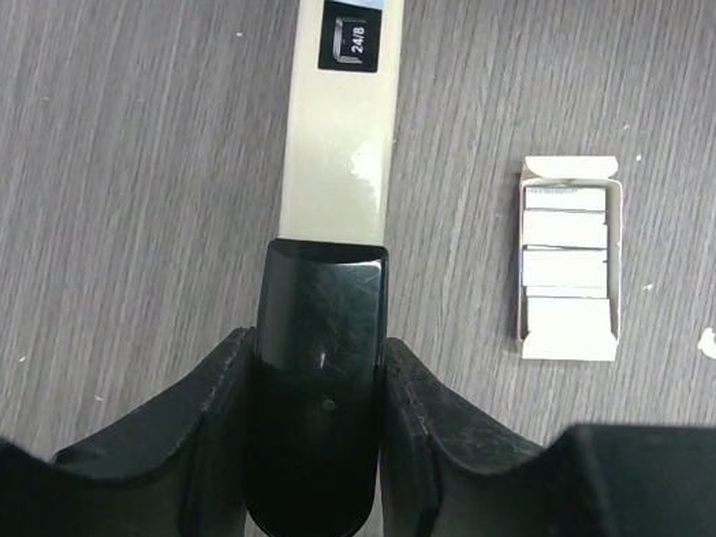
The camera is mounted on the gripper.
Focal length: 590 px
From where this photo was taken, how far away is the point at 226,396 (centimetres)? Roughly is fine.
The camera is 10 centimetres from the point at 226,396.
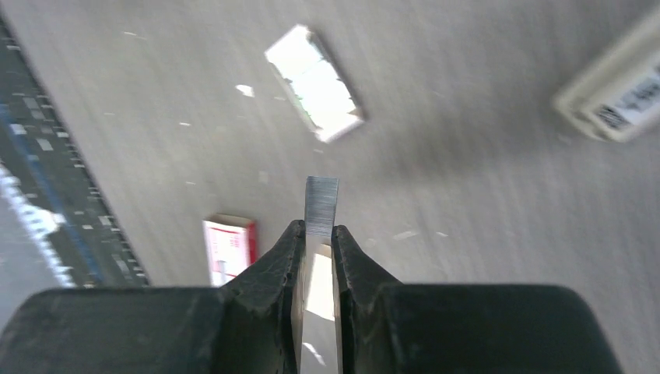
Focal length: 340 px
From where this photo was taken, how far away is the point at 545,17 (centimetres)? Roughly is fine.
The camera is 17 centimetres from the point at 545,17.
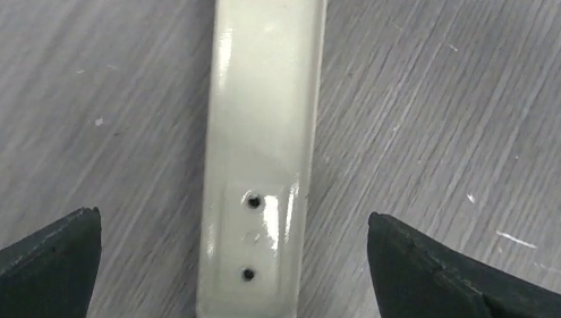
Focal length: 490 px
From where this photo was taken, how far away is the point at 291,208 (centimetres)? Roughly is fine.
The camera is 17 centimetres from the point at 291,208.
